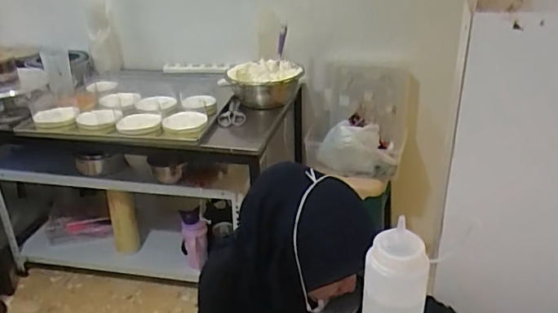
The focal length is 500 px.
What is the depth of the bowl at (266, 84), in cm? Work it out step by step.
Opposite edges: (219, 83), (297, 85)
Physical span ≈ 26.4 cm
Span in pixels = √((297 - 219)² + (85 - 83)²) = 78 px
Depth = focal length × physical span / span in pixels = 500 × 26.4 / 78 = 169.2 cm
